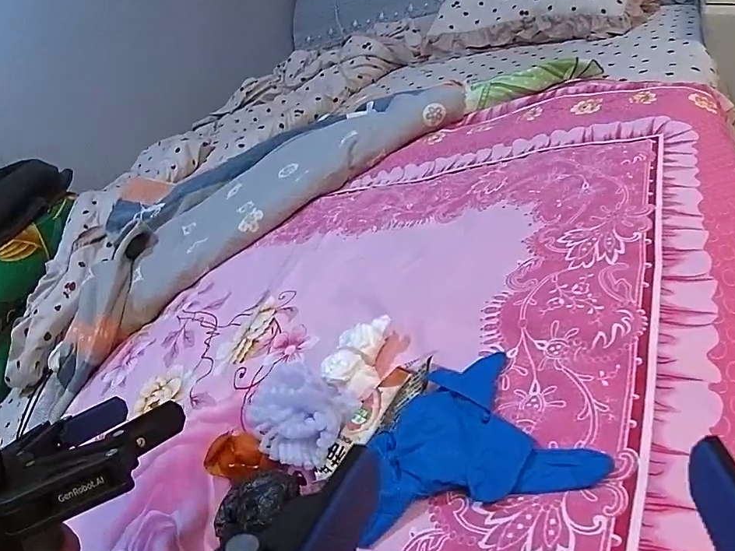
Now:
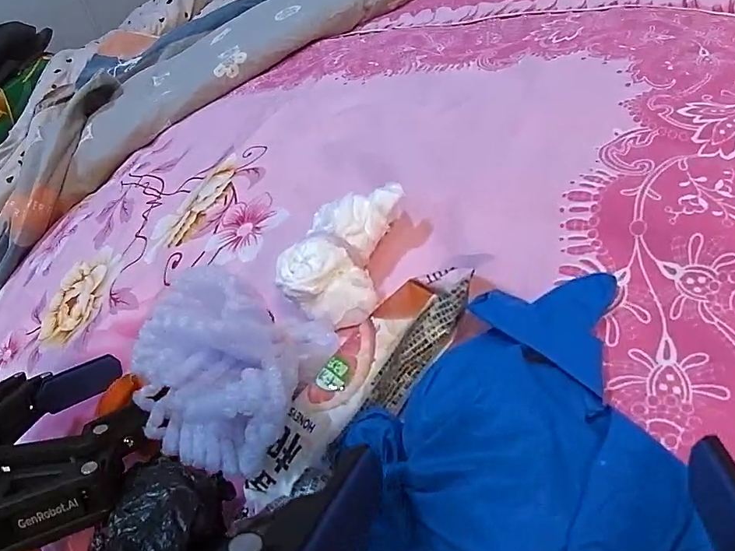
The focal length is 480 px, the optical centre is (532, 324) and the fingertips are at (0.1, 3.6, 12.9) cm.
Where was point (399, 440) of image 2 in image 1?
[393, 441]
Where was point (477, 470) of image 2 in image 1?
[425, 442]
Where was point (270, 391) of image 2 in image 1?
[330, 422]
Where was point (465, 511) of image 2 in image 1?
[422, 461]
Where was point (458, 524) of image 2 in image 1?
[419, 467]
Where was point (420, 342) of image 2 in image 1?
[404, 400]
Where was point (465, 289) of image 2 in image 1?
[426, 369]
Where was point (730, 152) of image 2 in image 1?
[589, 262]
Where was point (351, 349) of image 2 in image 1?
[368, 404]
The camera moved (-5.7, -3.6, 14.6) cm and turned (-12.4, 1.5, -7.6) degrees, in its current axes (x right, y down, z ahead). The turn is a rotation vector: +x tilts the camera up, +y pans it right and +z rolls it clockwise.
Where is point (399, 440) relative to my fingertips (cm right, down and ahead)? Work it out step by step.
Match in image 1: (393, 441)
Lens distortion: small
Corrected for the turn = (393, 441) rotated by (12.4, -1.5, 7.6) degrees = (376, 316)
Shift in y = 316 - 440 = -124 px
Pixels from centre = 316 - 324 = -8 px
Depth = (focal length * move down - pixels from centre * move ahead) / shift = (480 * (-3.6) - (-8) * 14.6) / (-124) = (-1728 - (-116.8)) / (-124) = -1611.2 / (-124) = 13.0 cm
Right of the camera ~ -3.8 cm
Down from the camera ~ 3.3 cm
From the fingertips = (right, down, depth) - fingertips = (-3.8, 3.3, 13.0) - (0.1, 3.6, 12.9) = (-3.9, -0.3, 0.1) cm
Between the fingers? maybe
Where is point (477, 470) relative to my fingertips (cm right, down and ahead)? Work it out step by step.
Match in image 1: (425, 442)
Lens distortion: small
Corrected for the turn = (425, 442) rotated by (12.4, -1.5, 7.6) degrees = (407, 321)
Shift in y = 321 - 470 = -149 px
Pixels from centre = 321 - 324 = -3 px
Depth = (focal length * move down - pixels from centre * move ahead) / shift = (480 * (-3.6) - (-3) * 14.6) / (-149) = (-1728 - (-43.8)) / (-149) = -1684.2 / (-149) = 11.3 cm
Right of the camera ~ -1.4 cm
Down from the camera ~ 3.6 cm
From the fingertips = (right, down, depth) - fingertips = (-1.4, 3.6, 11.3) - (0.1, 3.6, 12.9) = (-1.5, 0.0, -1.6) cm
Between the fingers? yes
